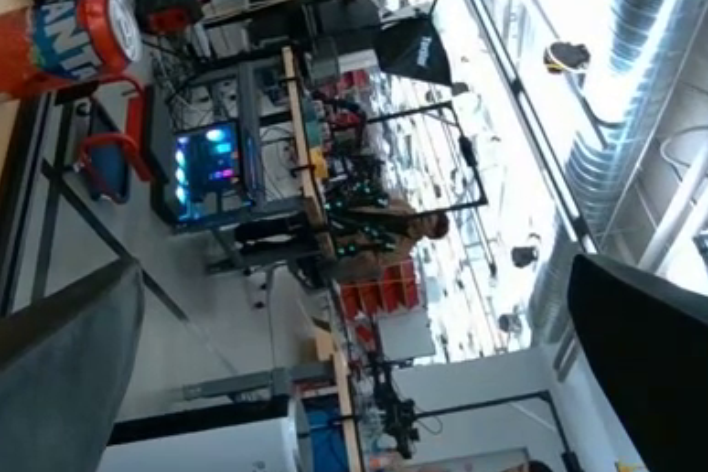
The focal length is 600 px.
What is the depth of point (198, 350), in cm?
339.9
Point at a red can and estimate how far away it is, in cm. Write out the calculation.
Position in the image: (63, 42)
Endpoints: (40, 5), (61, 88)
Span in the image = sqrt((61 - 40)**2 + (88 - 5)**2) = 86 px
True span ~ 6.3 cm
Distance = focal length * true span / span in the image = 600 * 6.3 / 86 = 44.0 cm
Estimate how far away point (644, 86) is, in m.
3.373
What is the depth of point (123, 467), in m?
1.046
